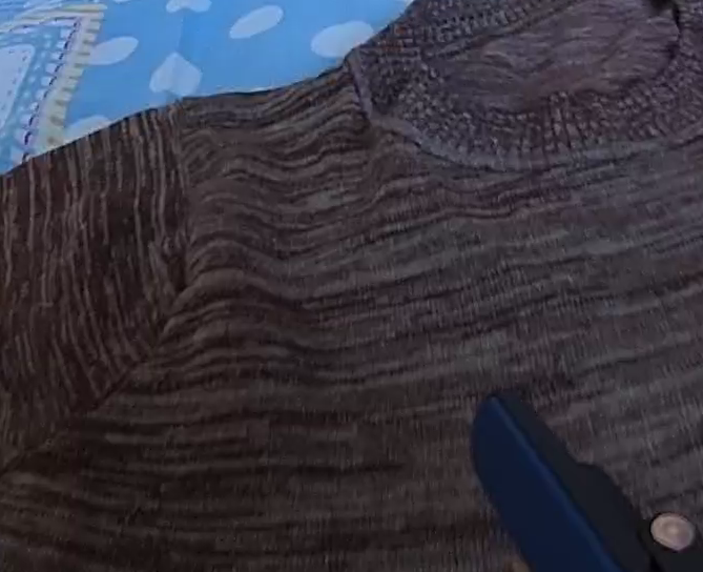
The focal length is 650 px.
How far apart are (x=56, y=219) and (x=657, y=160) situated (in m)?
0.227

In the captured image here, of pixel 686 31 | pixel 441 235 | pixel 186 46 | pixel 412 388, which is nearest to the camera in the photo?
pixel 412 388

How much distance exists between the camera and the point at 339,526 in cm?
14.9

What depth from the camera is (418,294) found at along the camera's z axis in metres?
0.187

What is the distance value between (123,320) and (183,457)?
56 mm

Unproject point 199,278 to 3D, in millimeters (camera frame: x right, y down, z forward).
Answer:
(-47, -2, 196)

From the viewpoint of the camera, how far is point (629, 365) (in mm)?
157

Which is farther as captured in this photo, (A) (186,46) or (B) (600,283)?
(A) (186,46)

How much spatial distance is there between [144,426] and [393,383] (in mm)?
70

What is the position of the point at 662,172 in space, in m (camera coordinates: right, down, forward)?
(0.102, -0.032, 0.189)

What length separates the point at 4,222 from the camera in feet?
0.804

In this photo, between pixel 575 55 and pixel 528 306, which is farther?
pixel 575 55

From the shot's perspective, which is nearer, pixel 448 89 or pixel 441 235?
pixel 441 235

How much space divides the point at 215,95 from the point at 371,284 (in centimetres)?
13.7

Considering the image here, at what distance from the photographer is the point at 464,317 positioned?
0.179m

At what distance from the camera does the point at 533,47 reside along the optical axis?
240 millimetres

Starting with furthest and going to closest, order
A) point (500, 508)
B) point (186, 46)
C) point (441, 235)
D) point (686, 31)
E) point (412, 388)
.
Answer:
1. point (186, 46)
2. point (686, 31)
3. point (441, 235)
4. point (412, 388)
5. point (500, 508)

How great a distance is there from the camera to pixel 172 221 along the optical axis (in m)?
0.224

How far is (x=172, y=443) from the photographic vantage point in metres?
0.168

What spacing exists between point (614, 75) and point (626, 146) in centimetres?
3.8

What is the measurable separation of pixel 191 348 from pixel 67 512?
0.197ft

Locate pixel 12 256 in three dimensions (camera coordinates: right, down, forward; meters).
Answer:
(-0.134, -0.010, 0.230)

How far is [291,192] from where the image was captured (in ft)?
0.731
